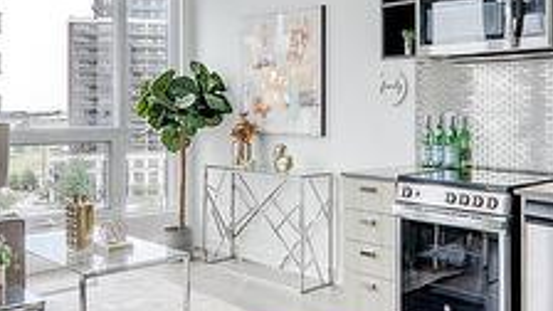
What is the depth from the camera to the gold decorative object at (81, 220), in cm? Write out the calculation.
Edges: (79, 196), (79, 251)
Physical size across the line of sight ≈ 32.2 cm
Size in pixels = 251 - 196 = 55 px
Focal length ≈ 660 px
Depth = focal length × physical size / size in pixels = 660 × 32.2 / 55 = 386.4 cm
